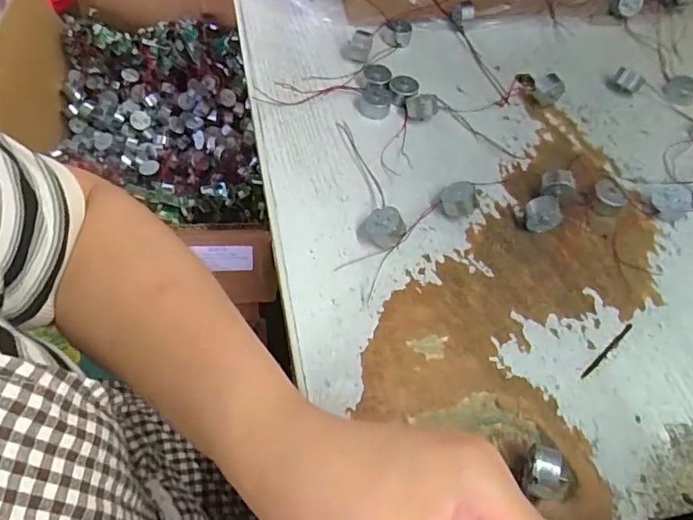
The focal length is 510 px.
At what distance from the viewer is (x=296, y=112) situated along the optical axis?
0.400m

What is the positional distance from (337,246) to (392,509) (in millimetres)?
193

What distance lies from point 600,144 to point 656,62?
13.1cm

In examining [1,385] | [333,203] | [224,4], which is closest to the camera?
[1,385]

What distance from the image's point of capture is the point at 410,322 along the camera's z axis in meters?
0.306

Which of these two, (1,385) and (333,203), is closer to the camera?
(1,385)

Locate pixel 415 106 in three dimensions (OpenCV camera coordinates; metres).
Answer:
(0.054, -0.119, 0.394)

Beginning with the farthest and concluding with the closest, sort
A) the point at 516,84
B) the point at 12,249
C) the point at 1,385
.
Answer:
the point at 516,84 > the point at 12,249 > the point at 1,385

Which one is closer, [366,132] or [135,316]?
[135,316]

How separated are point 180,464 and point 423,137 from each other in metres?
0.325

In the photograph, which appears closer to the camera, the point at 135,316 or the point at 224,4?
the point at 135,316

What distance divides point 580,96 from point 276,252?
0.955 ft

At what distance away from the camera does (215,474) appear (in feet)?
1.383

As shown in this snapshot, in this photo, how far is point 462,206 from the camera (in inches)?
13.31

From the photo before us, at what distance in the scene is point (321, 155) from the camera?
371mm

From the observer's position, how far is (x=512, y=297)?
0.316 m

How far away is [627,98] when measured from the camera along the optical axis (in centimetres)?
43.3

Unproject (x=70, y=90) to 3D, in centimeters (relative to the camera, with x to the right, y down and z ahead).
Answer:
(-36.7, -22.6, 67.7)

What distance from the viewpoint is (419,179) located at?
36.5cm

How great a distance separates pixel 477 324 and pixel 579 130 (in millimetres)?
206

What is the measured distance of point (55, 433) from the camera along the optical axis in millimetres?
194

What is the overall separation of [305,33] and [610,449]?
0.398 m

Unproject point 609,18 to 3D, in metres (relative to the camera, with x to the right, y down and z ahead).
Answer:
(0.255, -0.234, 0.494)
